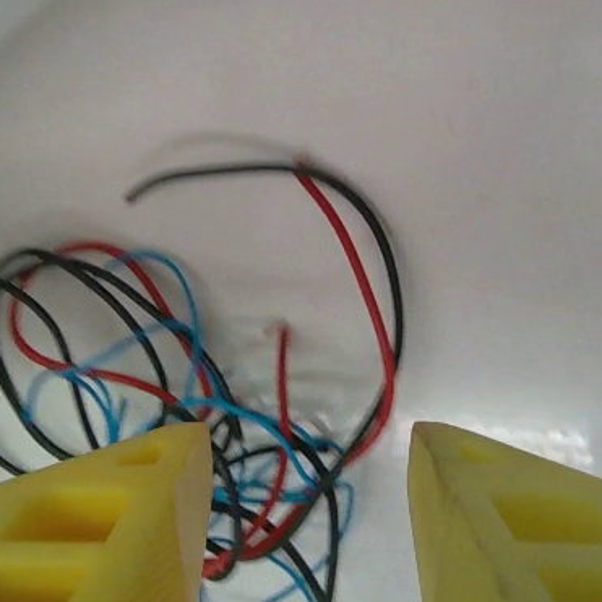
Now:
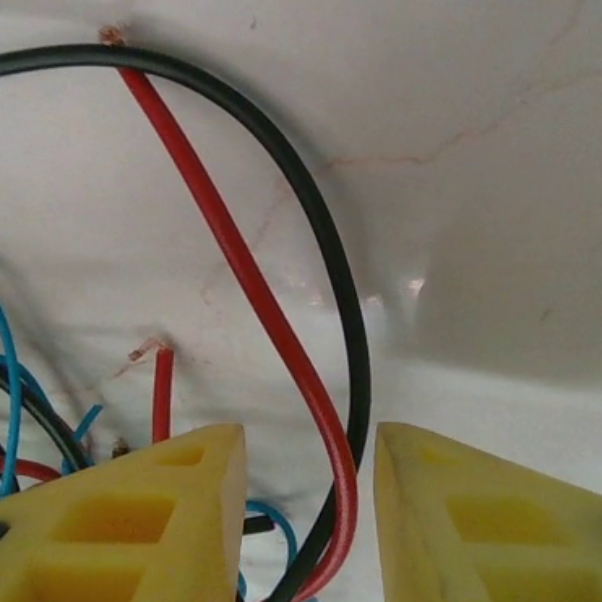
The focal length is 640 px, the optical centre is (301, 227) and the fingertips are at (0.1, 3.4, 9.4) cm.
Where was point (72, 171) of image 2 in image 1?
[256, 228]
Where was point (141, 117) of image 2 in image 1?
[304, 203]
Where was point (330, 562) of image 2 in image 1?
[378, 432]
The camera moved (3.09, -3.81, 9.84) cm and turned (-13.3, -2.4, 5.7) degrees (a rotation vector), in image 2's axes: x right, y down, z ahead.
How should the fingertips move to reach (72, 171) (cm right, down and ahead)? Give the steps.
Match in image 1: (256, 228)
Lens distortion: small
Corrected for the turn = (256, 228) rotated by (13.3, 2.4, -5.7) degrees = (275, 80)
Disparity in x = 275 − 72 = 203 px
Pixels from centre = 275 − 301 = -26 px
Depth = (focal length × move right − pixels from centre × move ahead) / disparity = (640 × 3.09 − (-26) × 9.84) / 203 = (1977.6 − (-255.84)) / 203 = 2233.44 / 203 = 11.0 cm
Right of the camera = (x − centre x) × depth / focal length = (72 − 301) × 11.0 / 640 = -3.9 cm
Down from the camera = (y − centre y) × depth / focal length = (171 − 227) × 11.0 / 640 = -1.0 cm
From the fingertips = (right, down, depth) − fingertips = (-3.9, -1.0, 11.0) − (0.1, 3.4, 9.4) = (-4.0, -4.4, 1.6) cm
If I closed now, would that point be between the fingertips? no
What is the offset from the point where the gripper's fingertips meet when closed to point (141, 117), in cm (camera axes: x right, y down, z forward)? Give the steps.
Match in image 1: (304, 203)
Lens distortion: small
Corrected for the turn = (304, 203) rotated by (13.3, 2.4, -5.7) degrees = (321, 49)
Disparity in x = 321 − 141 = 180 px
Pixels from centre = 321 − 301 = 20 px
Depth = (focal length × move right − pixels from centre × move ahead) / disparity = (640 × 3.09 − 20 × 9.84) / 180 = (1977.6 − 196.8) / 180 = 1780.8 / 180 = 9.9 cm
Right of the camera = (x − centre x) × depth / focal length = (141 − 301) × 9.9 / 640 = -2.5 cm
Down from the camera = (y − centre y) × depth / focal length = (117 − 227) × 9.9 / 640 = -1.7 cm
From the fingertips = (right, down, depth) − fingertips = (-2.5, -1.7, 9.9) − (0.1, 3.4, 9.4) = (-2.6, -5.1, 0.5) cm
If I closed now, would that point be between the fingertips? no
